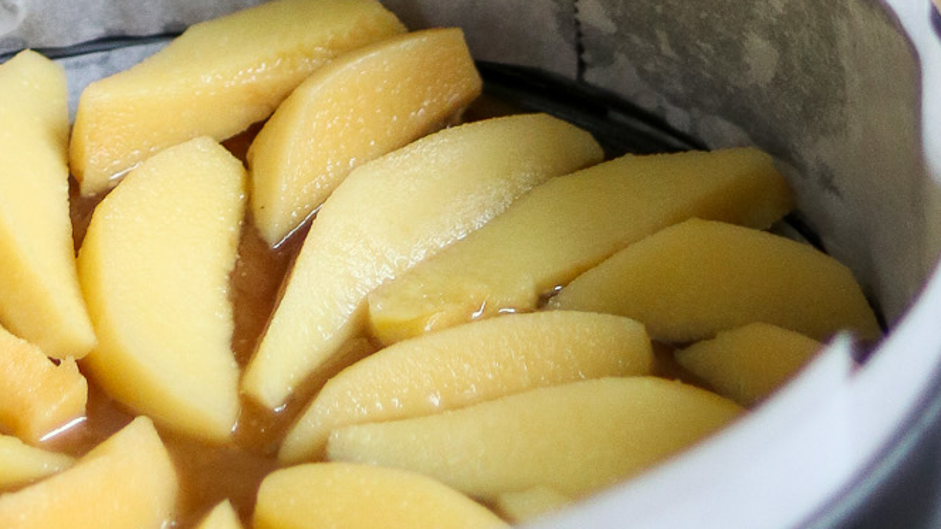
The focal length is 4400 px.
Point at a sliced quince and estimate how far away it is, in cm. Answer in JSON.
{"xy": [575, 236], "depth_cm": 62.6}
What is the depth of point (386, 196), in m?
0.633
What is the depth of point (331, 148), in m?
0.645
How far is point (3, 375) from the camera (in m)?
0.610
